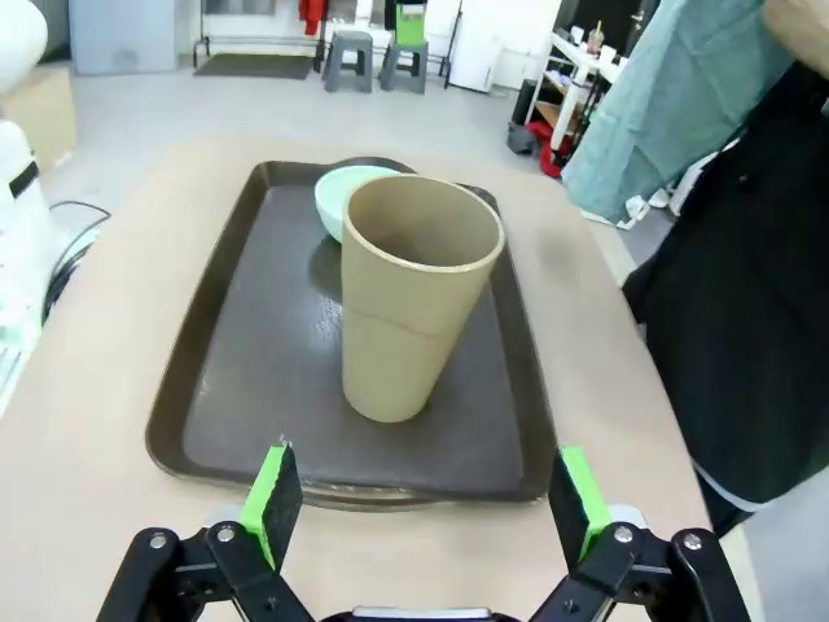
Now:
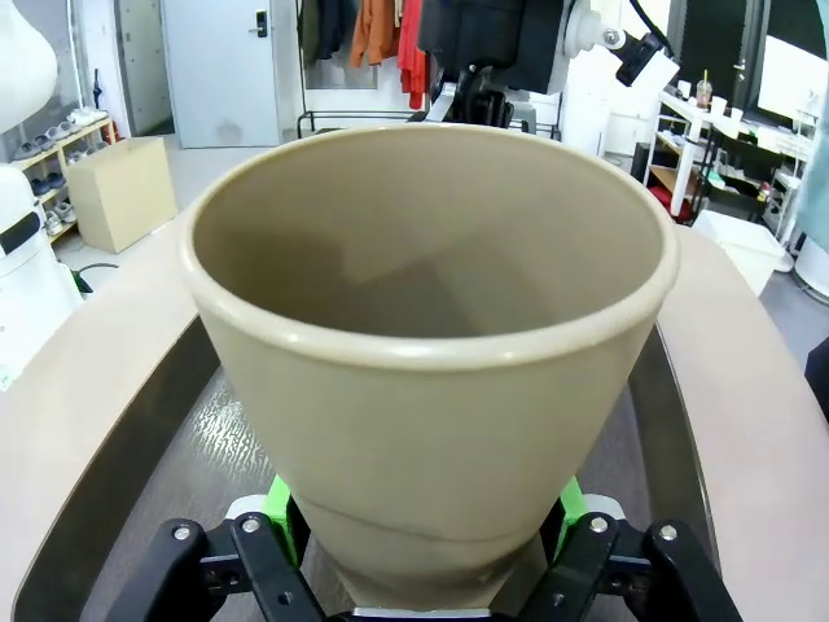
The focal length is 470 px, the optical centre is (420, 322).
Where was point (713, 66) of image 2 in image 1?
[609, 16]
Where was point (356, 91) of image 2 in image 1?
[254, 16]
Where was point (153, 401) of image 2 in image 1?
[204, 296]
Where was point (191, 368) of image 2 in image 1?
[219, 275]
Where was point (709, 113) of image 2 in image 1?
[597, 60]
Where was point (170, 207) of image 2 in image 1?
[72, 137]
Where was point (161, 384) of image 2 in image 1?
[206, 285]
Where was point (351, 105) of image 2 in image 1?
[247, 31]
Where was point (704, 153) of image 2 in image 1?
[587, 96]
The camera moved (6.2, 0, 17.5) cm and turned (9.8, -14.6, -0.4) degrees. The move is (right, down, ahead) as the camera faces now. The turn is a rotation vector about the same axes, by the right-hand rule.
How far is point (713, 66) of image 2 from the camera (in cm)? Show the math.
Match in image 1: (609, 16)
Lens distortion: too large to triangulate
Estimated depth ≈ 300.0 cm
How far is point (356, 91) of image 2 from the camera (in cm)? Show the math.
Match in image 1: (254, 16)
Lens distortion: too large to triangulate
Estimated depth ≈ 358.4 cm
